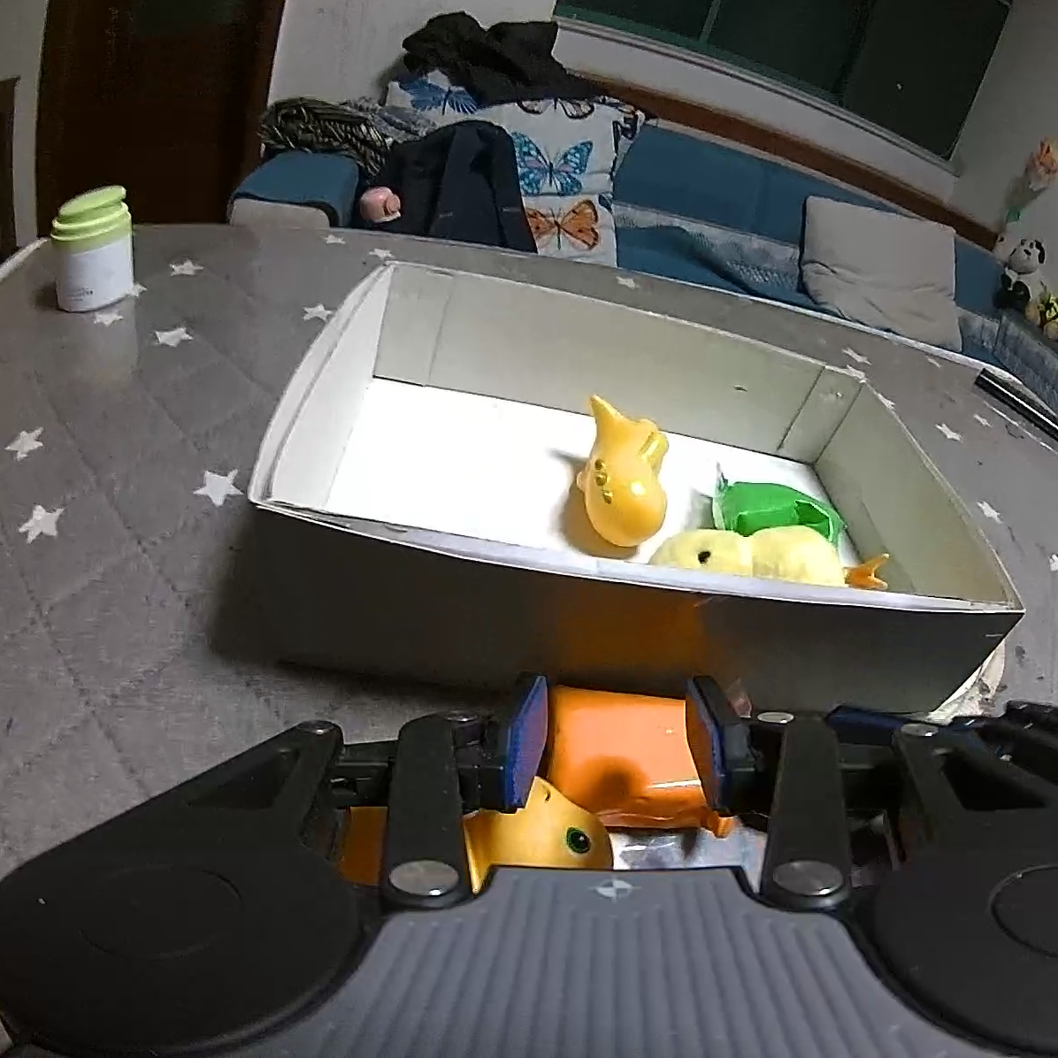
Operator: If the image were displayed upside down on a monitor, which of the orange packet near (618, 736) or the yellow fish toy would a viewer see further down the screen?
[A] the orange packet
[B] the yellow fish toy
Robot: B
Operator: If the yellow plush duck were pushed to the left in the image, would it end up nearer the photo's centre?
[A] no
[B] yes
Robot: B
